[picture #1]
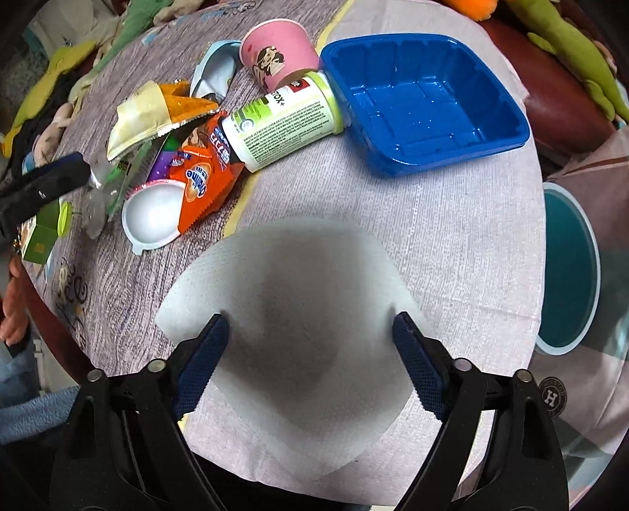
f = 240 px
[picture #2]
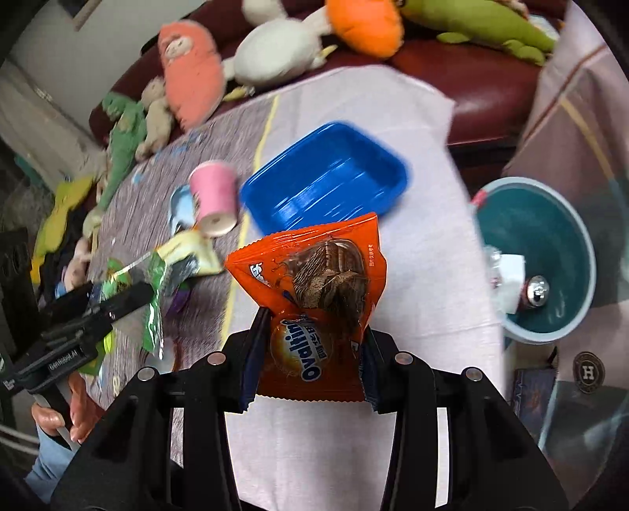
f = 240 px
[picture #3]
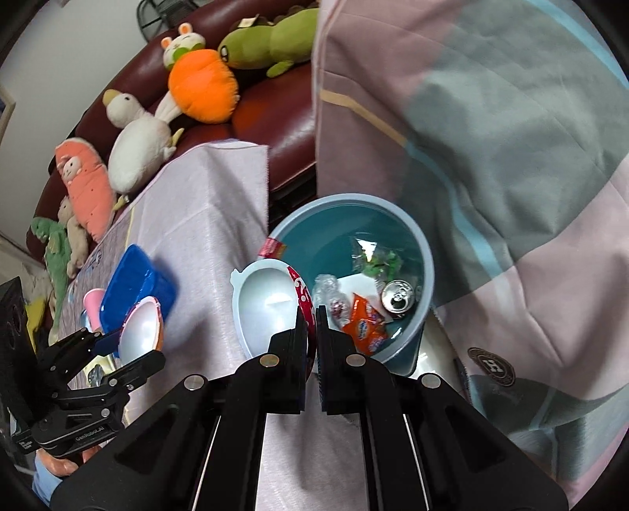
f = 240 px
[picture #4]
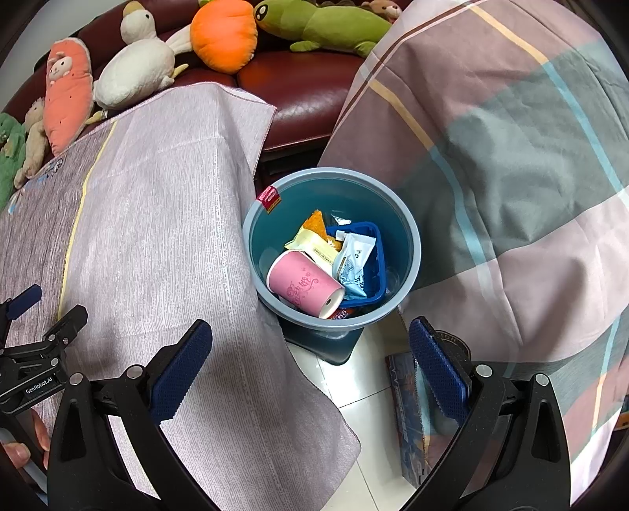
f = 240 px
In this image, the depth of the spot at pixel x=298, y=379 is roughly 26.8 centimetres.
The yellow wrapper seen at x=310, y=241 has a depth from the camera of 35.2 centimetres.
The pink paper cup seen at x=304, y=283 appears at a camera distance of 28.9 centimetres.
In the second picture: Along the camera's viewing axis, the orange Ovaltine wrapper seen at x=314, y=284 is 10.0 centimetres out.
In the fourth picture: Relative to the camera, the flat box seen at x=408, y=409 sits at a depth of 47.0 centimetres.
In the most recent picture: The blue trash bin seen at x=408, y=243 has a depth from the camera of 30.6 centimetres.
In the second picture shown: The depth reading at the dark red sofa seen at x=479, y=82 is 35.6 centimetres.
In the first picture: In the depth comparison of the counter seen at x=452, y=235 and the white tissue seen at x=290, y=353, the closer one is the white tissue.
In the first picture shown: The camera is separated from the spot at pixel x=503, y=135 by 13.3 centimetres.
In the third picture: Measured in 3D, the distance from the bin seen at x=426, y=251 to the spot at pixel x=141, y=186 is 75.5 centimetres.
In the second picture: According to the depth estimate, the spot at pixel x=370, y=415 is 16.3 centimetres from the camera.
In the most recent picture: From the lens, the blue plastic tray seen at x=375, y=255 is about 35.7 centimetres away.
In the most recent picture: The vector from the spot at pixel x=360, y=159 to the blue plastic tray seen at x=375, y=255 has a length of 15.1 centimetres.
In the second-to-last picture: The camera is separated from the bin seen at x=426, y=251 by 24.7 centimetres.
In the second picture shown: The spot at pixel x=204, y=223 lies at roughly 28.5 centimetres from the camera.
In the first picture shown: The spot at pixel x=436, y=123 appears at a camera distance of 16.7 centimetres.
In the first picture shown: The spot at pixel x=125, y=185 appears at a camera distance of 15.4 centimetres.
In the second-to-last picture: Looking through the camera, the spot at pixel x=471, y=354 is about 24.3 centimetres away.
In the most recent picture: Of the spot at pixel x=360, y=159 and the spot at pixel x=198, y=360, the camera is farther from the spot at pixel x=360, y=159.
